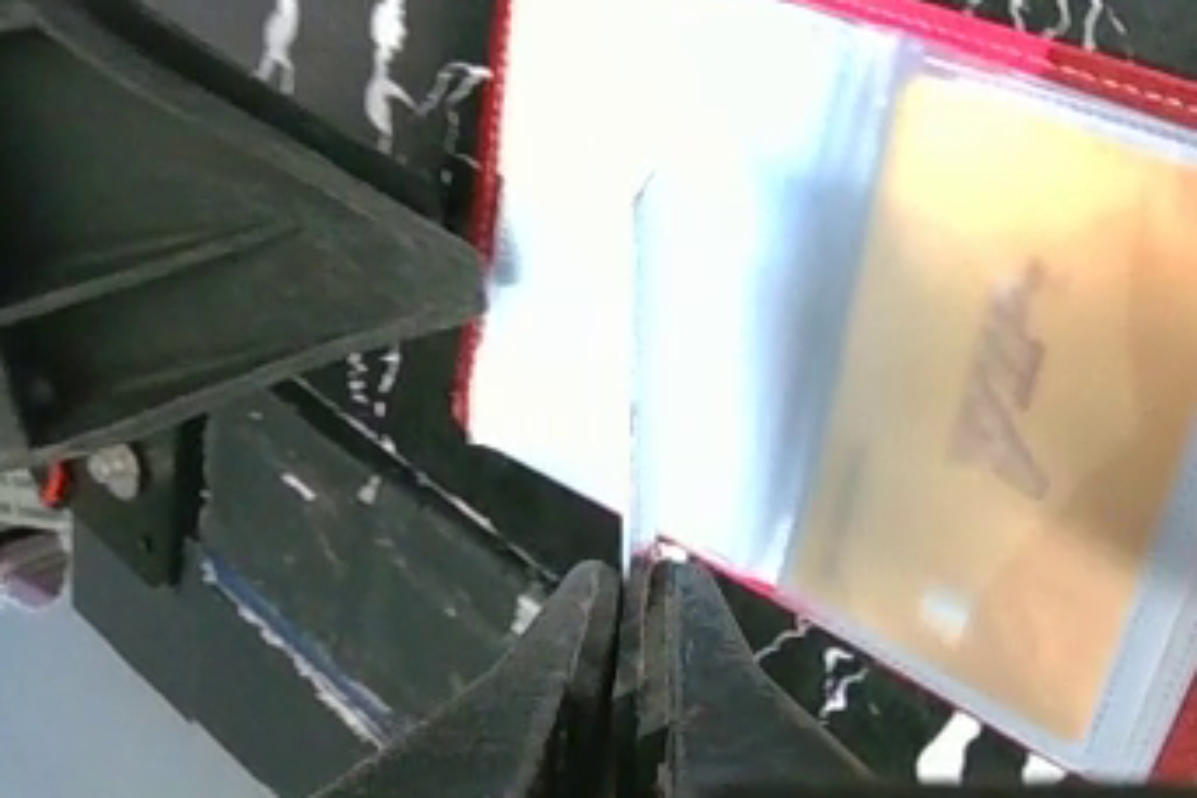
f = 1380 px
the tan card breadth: 53 mm
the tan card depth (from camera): 187 mm
